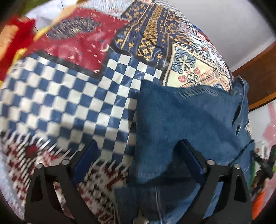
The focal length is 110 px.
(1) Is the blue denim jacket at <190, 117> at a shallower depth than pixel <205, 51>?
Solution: Yes
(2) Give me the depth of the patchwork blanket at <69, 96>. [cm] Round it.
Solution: Approx. 10 centimeters
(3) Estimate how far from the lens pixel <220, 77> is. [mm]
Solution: Approx. 173 millimeters
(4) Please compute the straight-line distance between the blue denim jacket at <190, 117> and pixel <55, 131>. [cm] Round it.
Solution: Approx. 16 centimeters
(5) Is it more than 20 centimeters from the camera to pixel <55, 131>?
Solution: No
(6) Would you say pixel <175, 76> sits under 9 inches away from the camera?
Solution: Yes
